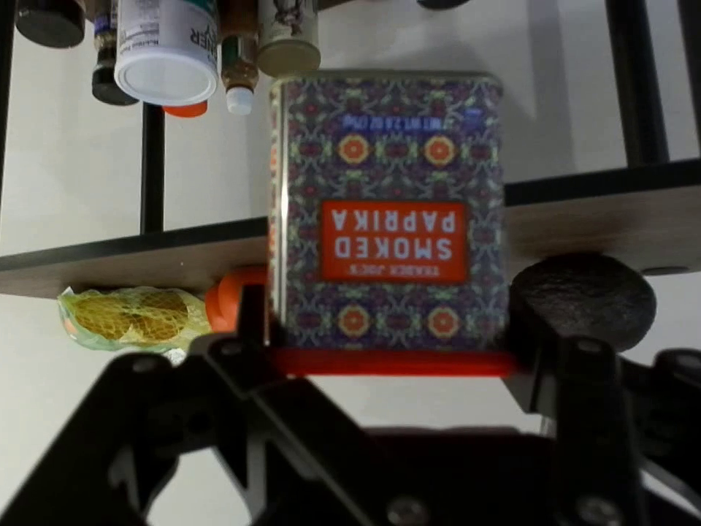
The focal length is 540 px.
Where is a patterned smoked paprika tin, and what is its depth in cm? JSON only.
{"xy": [389, 174], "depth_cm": 13.9}
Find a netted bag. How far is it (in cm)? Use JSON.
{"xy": [137, 318], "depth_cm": 49.6}
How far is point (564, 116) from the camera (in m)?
0.628
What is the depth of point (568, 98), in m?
0.628
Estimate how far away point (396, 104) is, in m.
0.141
